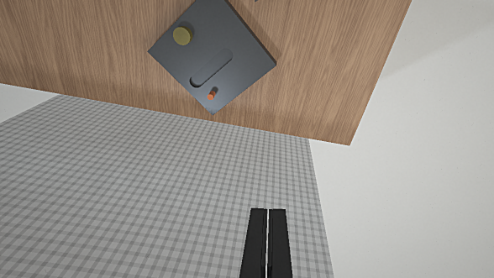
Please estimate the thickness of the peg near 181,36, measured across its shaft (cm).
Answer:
Roughly 2.8 centimeters
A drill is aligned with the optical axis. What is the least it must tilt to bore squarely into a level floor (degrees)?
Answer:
Roughly 34 deg
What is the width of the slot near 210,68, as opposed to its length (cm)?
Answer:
Roughly 2.4 centimeters
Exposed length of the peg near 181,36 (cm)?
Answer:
Roughly 1.3 centimeters
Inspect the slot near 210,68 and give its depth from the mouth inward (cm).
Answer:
Roughly 0.7 centimeters
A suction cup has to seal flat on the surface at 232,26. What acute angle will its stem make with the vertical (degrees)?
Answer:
Roughly 0 deg
